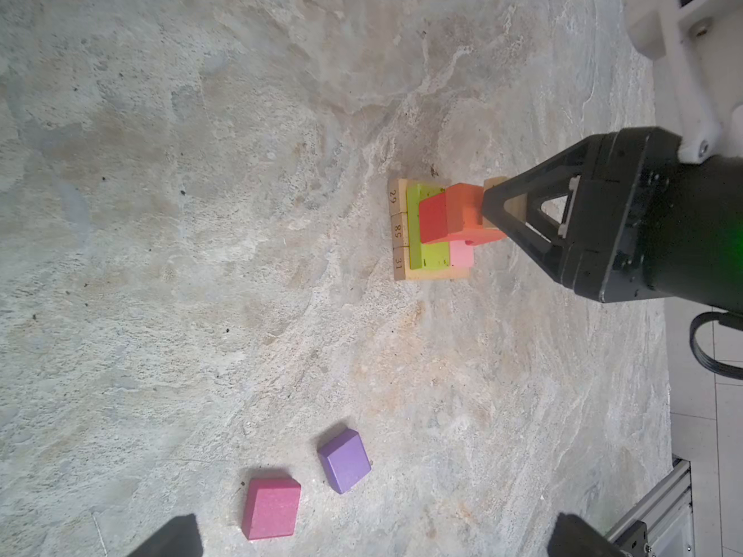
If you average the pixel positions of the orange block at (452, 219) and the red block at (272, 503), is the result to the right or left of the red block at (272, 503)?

right

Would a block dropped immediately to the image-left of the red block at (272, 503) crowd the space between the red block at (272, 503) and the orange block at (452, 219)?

no

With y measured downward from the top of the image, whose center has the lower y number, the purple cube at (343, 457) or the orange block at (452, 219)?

the orange block

